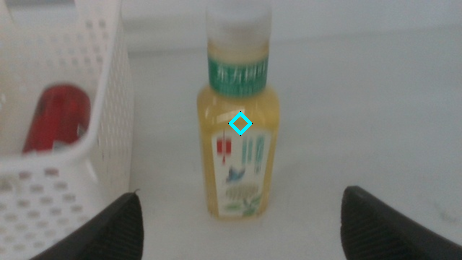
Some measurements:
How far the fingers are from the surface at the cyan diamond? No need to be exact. 11 centimeters
